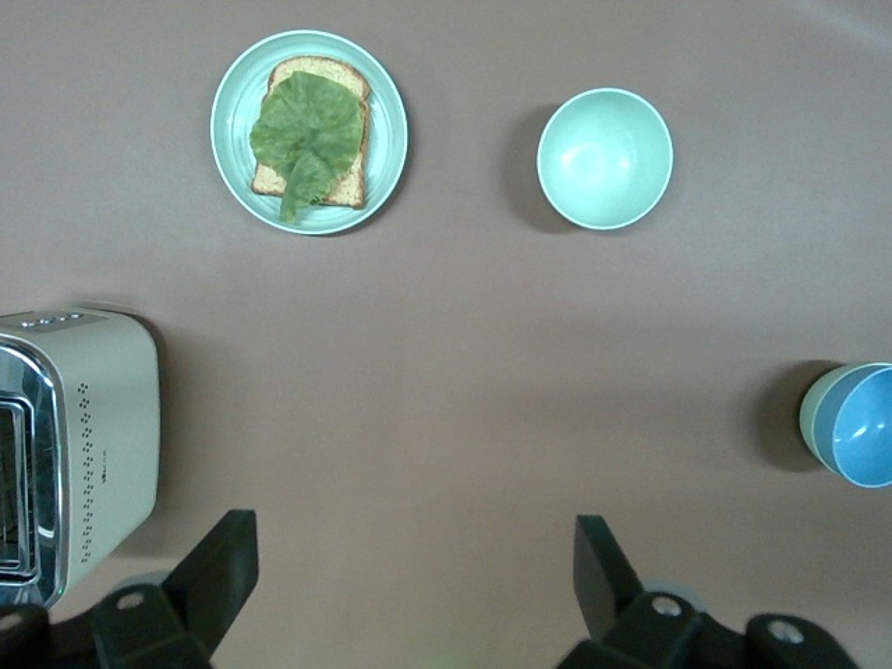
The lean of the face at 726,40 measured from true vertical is 90 degrees.
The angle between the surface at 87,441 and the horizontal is 89 degrees.
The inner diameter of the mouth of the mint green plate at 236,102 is 19.1 cm.
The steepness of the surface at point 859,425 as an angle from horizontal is 14 degrees.
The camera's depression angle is 81 degrees.
